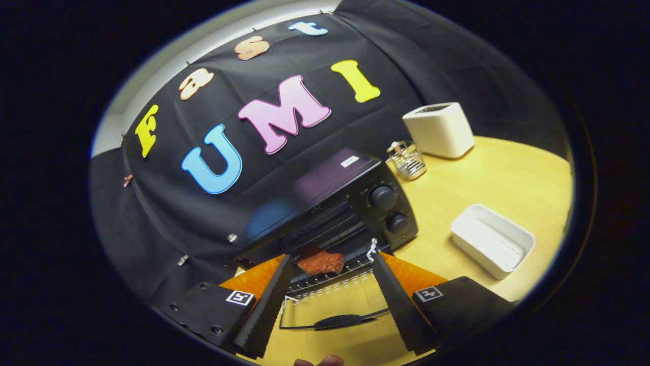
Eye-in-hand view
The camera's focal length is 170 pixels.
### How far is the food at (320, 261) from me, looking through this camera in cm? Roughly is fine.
27cm

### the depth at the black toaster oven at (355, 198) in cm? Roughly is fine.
21cm

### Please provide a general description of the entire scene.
A fisheye view shows a pale wooden table holding a black appliance with two knobs, a white upright object, a small clear object and a white rectangular container. Two gripper jaws extend from the bottom of the view, with a reddish-brown item visible between them at the front of the appliance. Behind the table, a black cloth displays large, colourful letters.

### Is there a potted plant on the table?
No, there is no potted plant on the table.

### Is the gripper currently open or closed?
The gripper is open.

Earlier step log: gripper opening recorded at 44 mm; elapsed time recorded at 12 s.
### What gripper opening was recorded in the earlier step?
44 mm

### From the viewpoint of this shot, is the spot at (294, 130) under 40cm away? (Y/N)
N

